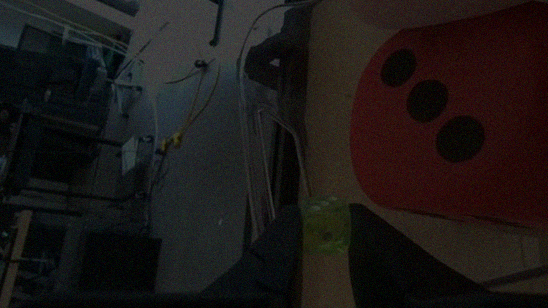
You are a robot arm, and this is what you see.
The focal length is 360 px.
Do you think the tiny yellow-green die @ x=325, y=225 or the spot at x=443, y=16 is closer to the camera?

Should be the tiny yellow-green die @ x=325, y=225.

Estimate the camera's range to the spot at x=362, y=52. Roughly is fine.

Somewhere near 0.3 m.

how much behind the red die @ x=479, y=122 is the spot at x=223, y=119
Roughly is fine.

Estimated 2.2 m.

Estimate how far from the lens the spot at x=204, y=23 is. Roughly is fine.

Its depth is about 2.9 m.

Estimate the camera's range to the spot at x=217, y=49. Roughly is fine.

2.6 m, roughly.

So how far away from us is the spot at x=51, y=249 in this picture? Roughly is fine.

2.5 m, roughly.

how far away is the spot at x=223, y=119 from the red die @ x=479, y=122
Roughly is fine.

~2.2 m

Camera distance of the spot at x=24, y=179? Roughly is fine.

2.6 m.

